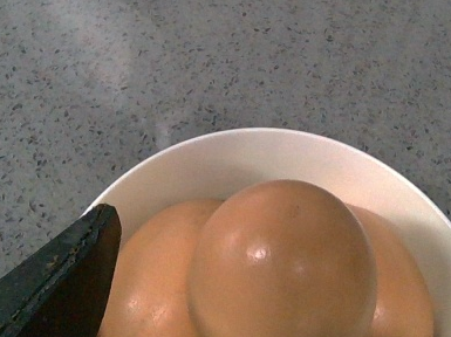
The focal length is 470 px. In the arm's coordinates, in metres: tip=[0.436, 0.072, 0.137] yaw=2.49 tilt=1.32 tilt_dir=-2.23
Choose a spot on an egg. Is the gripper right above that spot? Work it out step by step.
Egg: at (283, 283)
Where the gripper would land: (297, 217)
Error right in the picture ~ -0.003 m
Error up in the picture ~ -0.016 m
Picture right, in the arm's axes = (cos(yaw), sin(yaw)) = (cos(2.49), sin(2.49)) = (-0.795, 0.606)
Picture up, in the arm's axes = (-sin(yaw), cos(yaw)) = (-0.606, -0.795)
Move = error right * picture right + error up * picture up = -0.003 * (-0.795, 0.606) + (-0.016) * (-0.606, -0.795) = (0.012, 0.011) m
New position = tip + move = (0.436, 0.072) + (0.012, 0.011) = (0.448, 0.083) m
Distance to move = sqrt(0.012**2 + 0.011**2) = 0.016 m
Lined up (within 0.02 m)? 0.016 < 0.02, so yes
